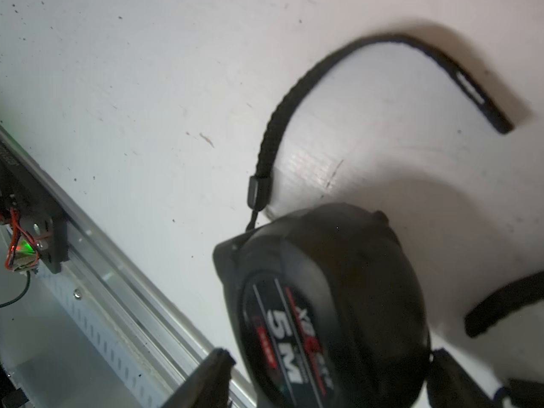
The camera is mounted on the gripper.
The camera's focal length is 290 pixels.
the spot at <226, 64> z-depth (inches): 5.0
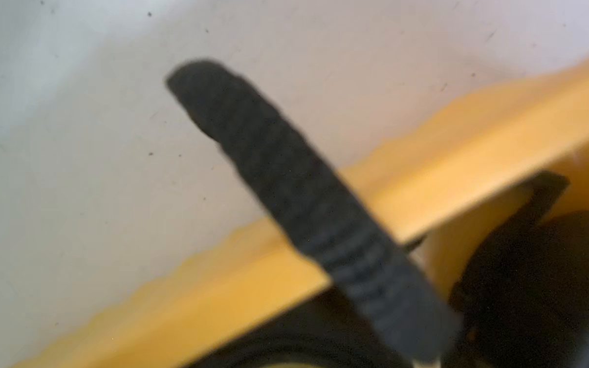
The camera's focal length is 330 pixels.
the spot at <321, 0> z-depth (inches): 3.6
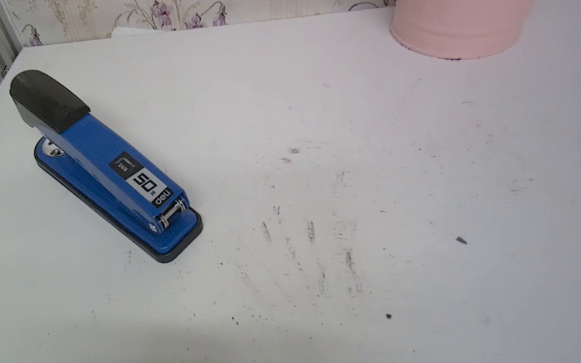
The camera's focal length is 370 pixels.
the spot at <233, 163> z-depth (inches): 10.3
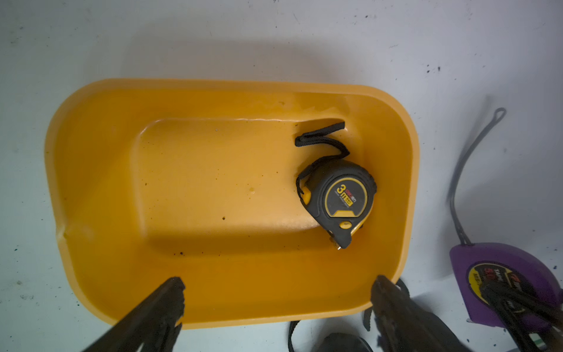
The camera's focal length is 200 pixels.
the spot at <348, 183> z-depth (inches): 6.9
